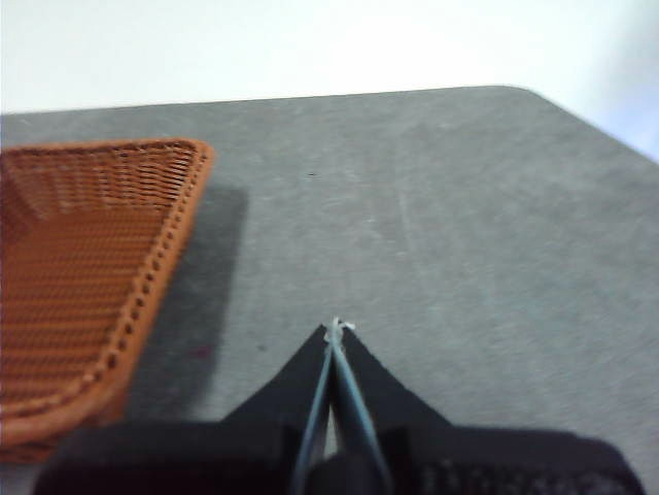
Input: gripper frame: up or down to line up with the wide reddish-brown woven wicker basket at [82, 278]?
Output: down
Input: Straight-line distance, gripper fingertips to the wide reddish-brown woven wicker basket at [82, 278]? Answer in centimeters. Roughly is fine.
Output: 27
